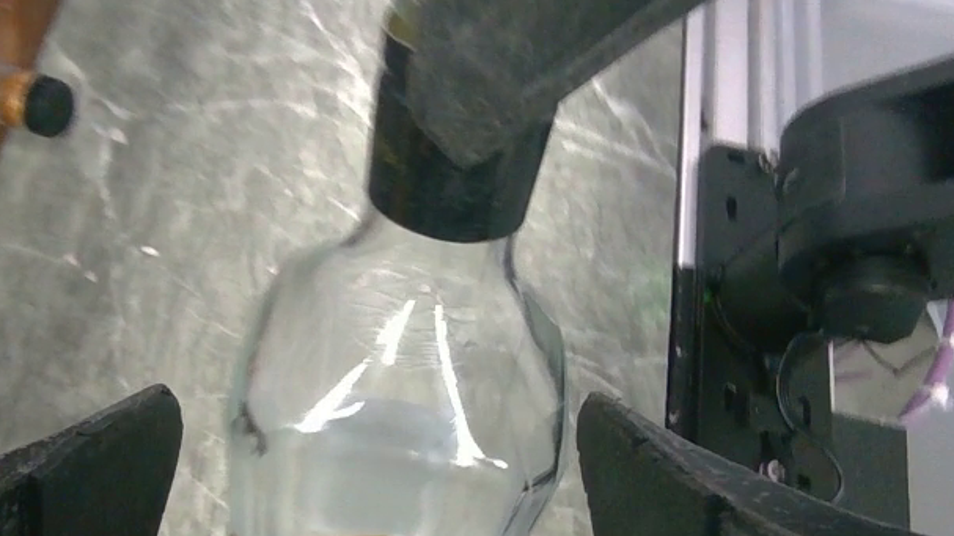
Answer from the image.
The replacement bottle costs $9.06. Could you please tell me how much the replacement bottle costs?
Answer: $9.06
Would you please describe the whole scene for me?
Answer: A clear bottle with a black top is seen between two dark gripper fingers, with a blurry dark object in front of its top. Behind it is a grey, mottled surface, with part of an orange-brown item with a black end at the upper left. Black mechanical equipment and cables are visible on the right.
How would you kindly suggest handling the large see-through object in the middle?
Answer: Grip it gently and avoid dropping it
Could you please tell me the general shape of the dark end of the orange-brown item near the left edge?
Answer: Rounded, like a short cylinder
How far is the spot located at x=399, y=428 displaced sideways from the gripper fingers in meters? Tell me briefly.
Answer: Roughly 0.006 meters right for the spot located at x=399, y=428.
